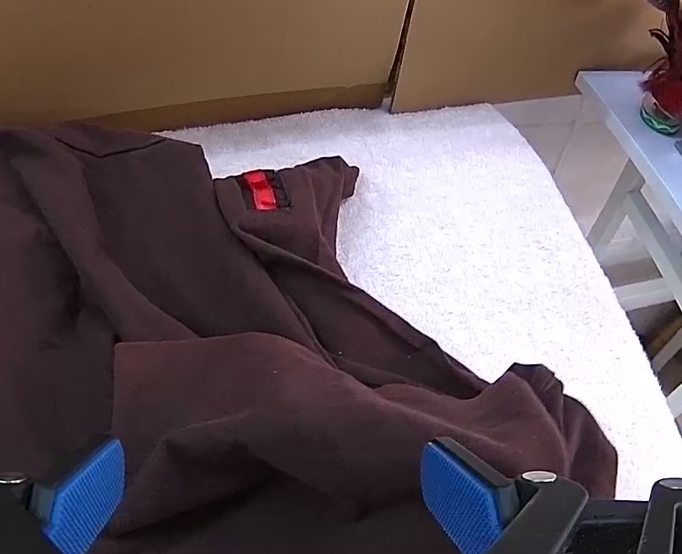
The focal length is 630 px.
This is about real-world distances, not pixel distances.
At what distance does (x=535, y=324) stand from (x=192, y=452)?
0.661 ft

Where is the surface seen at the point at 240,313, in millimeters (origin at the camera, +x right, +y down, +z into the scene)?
(-46, 17, 289)

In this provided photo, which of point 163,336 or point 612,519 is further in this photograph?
point 163,336

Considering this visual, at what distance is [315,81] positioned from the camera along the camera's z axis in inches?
14.87

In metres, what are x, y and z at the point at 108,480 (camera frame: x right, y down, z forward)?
(-0.043, 0.038, 0.107)

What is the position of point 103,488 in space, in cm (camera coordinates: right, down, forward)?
(-4.3, 3.8, 10.4)

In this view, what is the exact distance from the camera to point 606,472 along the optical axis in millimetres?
223

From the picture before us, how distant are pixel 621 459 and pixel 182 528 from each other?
0.213 metres

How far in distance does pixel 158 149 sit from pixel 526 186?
0.229 meters

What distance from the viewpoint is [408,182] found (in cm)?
38.3

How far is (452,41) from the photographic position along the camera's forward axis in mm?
371

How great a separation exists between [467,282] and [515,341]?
44mm

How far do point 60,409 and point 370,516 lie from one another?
0.493 ft

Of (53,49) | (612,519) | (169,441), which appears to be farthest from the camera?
(53,49)

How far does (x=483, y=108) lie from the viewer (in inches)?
16.73

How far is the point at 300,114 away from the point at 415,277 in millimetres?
139

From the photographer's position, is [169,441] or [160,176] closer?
[169,441]

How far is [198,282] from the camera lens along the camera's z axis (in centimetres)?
29.5

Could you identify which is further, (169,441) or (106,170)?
(106,170)

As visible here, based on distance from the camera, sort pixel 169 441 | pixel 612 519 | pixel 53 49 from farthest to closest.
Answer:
pixel 53 49 → pixel 169 441 → pixel 612 519

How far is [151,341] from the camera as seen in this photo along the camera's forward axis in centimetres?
28.0

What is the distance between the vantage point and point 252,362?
0.250 metres

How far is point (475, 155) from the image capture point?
0.403 meters
